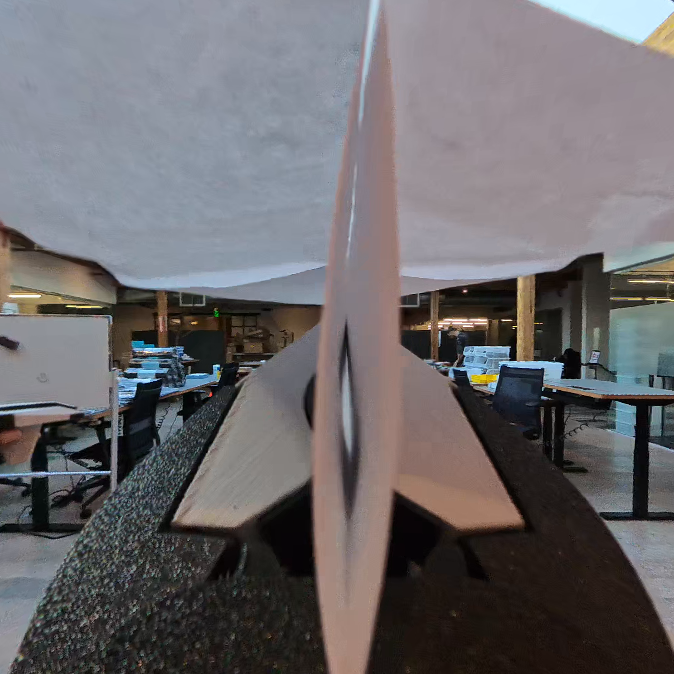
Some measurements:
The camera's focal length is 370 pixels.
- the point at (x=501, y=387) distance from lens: 359.1 cm
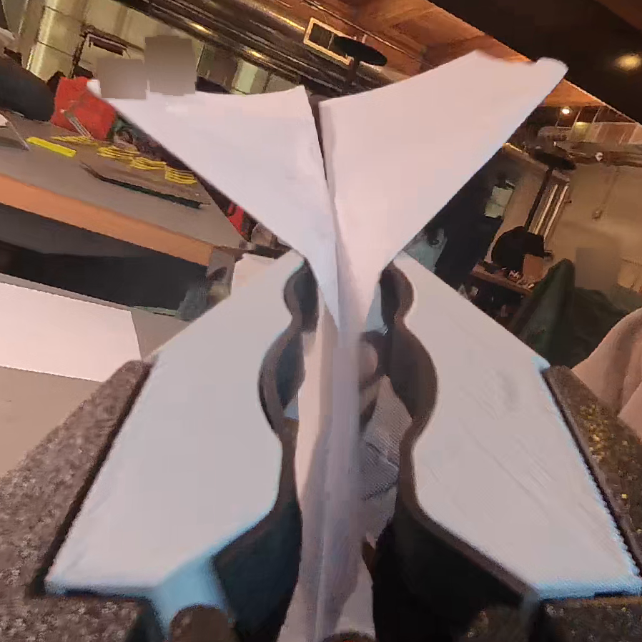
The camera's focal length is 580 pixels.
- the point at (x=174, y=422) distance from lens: 8.7 cm
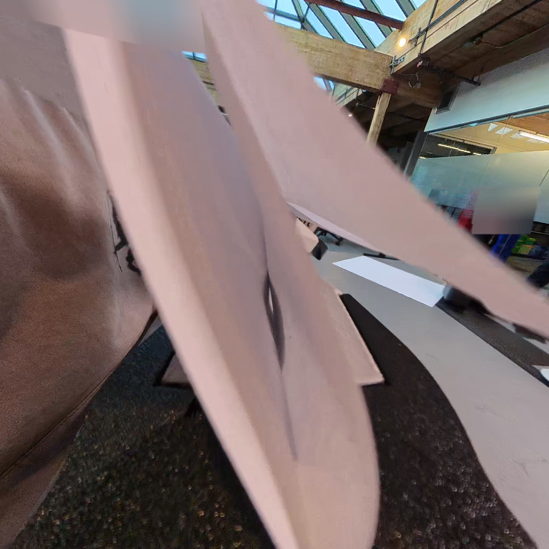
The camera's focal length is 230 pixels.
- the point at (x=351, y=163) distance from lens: 6.0 cm
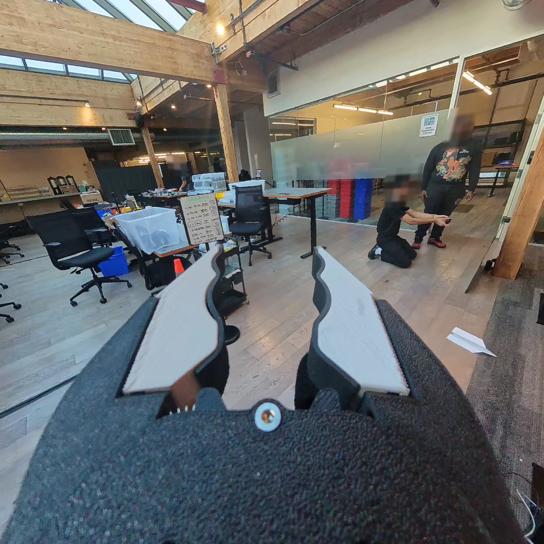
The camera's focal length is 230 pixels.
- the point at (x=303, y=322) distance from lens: 215.2 cm
